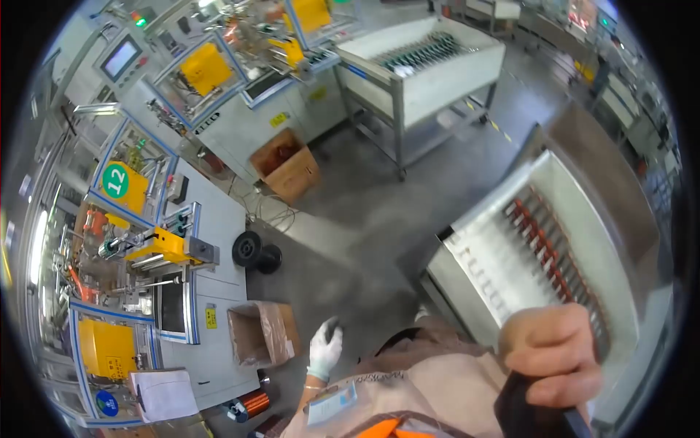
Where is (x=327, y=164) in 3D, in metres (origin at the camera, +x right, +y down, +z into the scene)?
(-0.160, -0.502, 1.807)

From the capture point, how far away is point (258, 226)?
1712mm

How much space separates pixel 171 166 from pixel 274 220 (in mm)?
922

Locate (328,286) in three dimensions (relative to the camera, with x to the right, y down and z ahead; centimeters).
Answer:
(-11.6, 37.7, 134.1)

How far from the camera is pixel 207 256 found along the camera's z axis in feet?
1.915

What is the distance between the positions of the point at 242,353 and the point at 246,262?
1.846 feet

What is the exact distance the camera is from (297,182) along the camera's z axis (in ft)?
5.318

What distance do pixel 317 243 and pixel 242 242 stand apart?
19.90 inches

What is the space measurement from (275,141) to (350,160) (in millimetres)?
613

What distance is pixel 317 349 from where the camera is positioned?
1.377 ft

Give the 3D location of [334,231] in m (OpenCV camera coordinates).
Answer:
(-0.086, 0.040, 1.493)

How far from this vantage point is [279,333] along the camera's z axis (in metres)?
1.102

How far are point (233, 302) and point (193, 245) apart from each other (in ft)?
2.556

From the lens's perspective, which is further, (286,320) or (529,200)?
(286,320)

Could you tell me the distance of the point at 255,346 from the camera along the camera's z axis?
1084 millimetres

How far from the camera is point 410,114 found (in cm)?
106.9

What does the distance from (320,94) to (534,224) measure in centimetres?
172.0

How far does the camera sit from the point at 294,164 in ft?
4.676

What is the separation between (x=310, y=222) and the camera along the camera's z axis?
158.9cm
